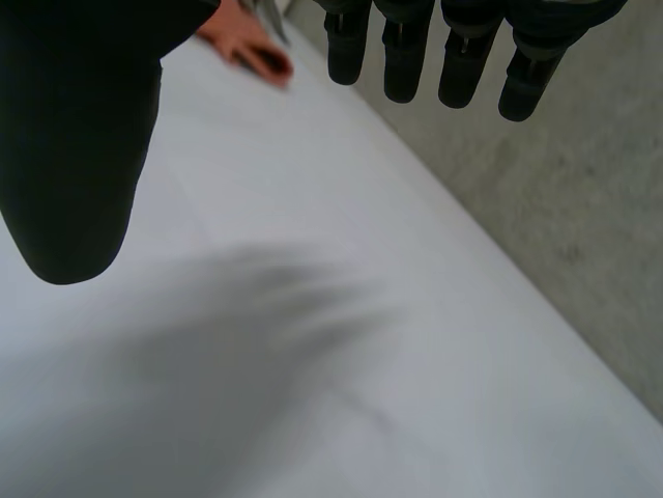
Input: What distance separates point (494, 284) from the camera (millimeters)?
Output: The depth is 500 millimeters.
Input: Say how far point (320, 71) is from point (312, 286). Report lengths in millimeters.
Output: roughly 594 millimeters
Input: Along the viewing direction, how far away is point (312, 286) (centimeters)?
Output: About 26.5 centimeters from the camera.
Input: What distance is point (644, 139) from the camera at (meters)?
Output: Looks like 0.540 meters.
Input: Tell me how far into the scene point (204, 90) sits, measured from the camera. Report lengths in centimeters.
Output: Approximately 36.7 centimeters.
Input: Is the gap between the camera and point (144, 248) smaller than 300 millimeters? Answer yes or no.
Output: yes
